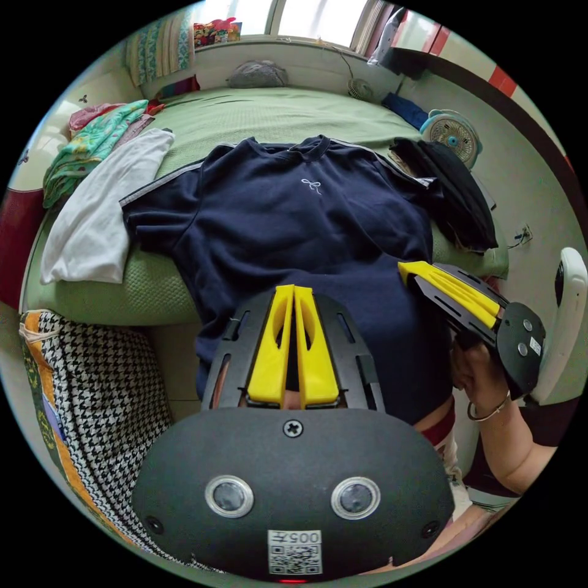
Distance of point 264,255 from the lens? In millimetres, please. 250
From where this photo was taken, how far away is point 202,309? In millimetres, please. 234
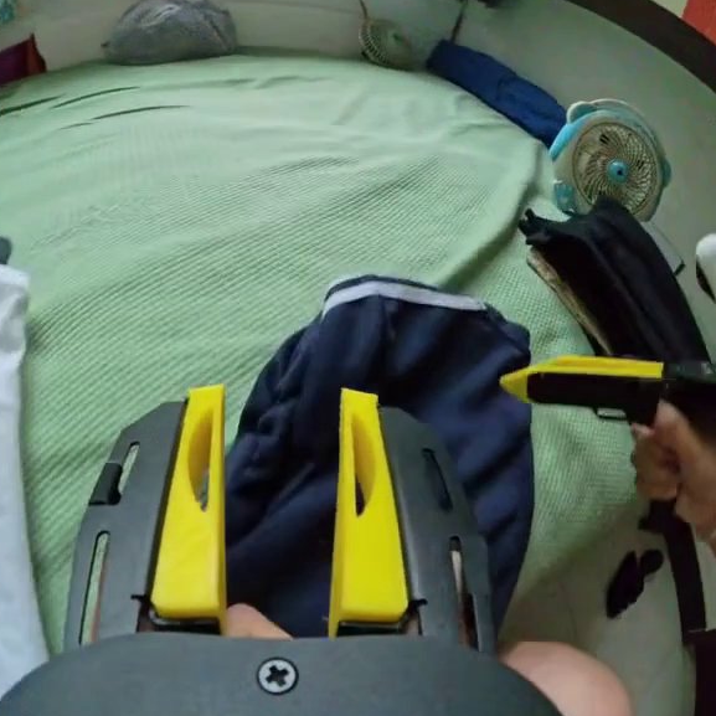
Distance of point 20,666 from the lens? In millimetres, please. 87
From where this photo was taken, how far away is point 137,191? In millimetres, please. 360
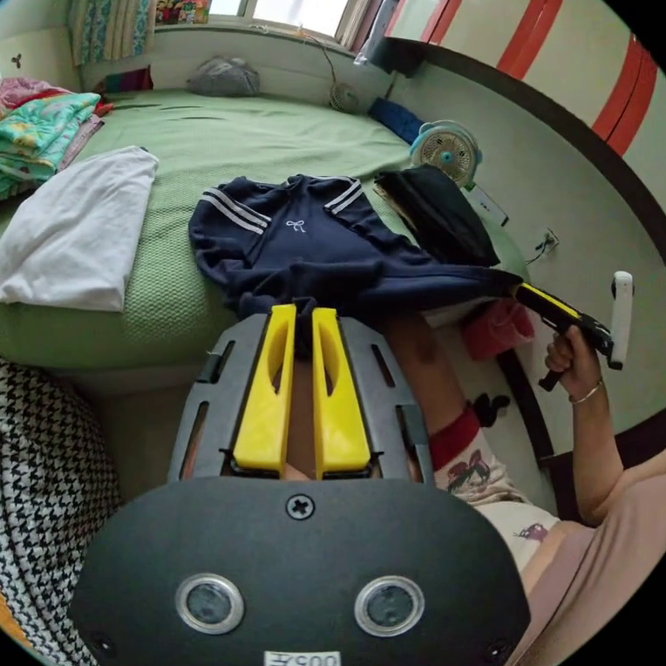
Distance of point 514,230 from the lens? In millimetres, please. 1122
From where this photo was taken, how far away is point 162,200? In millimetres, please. 384
